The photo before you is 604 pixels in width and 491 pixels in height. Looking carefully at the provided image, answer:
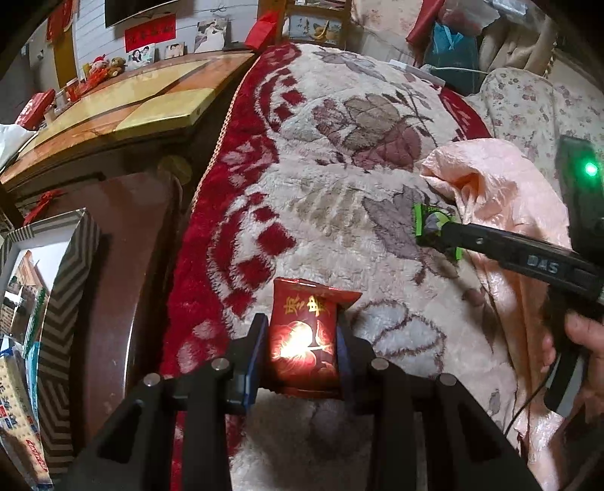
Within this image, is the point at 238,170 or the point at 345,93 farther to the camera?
the point at 345,93

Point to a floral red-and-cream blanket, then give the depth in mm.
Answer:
(339, 158), 295 mm

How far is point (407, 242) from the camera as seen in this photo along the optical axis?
0.697ft

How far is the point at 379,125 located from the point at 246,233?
254mm

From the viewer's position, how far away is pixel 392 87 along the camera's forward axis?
0.289 metres

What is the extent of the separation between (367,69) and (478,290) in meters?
0.410

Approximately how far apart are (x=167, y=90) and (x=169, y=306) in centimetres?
53.2

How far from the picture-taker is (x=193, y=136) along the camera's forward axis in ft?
1.119

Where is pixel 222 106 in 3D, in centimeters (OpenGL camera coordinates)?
(-17.2, 34.8, -42.0)

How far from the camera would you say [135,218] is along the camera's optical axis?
0.588ft

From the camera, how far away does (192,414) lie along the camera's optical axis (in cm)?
4.9

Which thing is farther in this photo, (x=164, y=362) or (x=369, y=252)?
(x=369, y=252)

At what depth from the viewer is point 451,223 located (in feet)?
0.505

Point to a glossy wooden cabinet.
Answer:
(125, 109)

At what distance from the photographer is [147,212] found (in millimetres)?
185

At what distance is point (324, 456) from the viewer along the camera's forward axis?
0.103m

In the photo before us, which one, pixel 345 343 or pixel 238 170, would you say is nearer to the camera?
pixel 345 343

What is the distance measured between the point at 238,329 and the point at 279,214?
0.108 meters

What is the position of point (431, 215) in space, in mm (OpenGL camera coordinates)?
(137, 46, -209)
